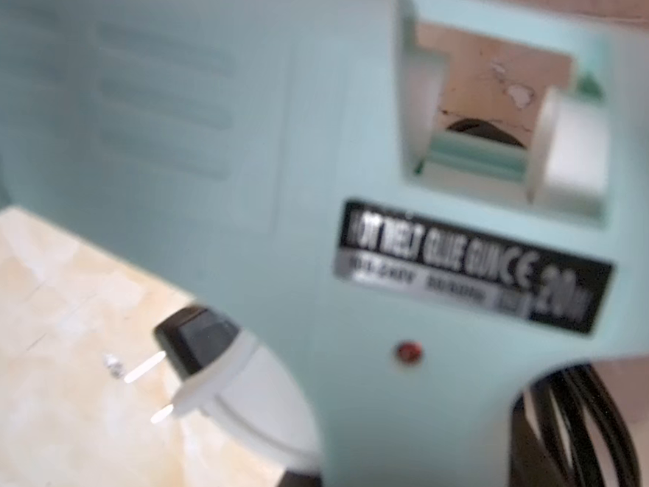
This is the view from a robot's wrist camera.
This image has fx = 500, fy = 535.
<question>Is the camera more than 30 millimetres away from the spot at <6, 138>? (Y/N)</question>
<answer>Y</answer>
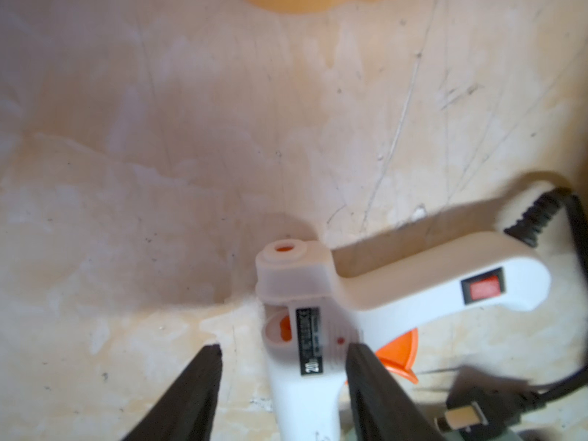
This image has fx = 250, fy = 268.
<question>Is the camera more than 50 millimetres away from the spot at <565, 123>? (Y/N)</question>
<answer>Y</answer>
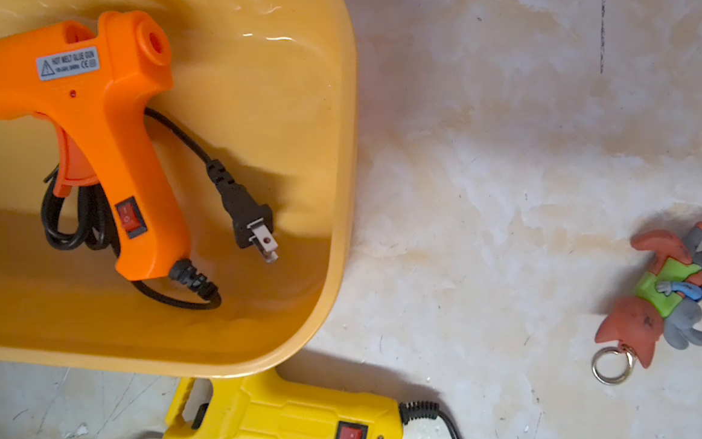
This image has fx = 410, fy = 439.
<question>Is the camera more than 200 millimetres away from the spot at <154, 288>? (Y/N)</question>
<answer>Y</answer>
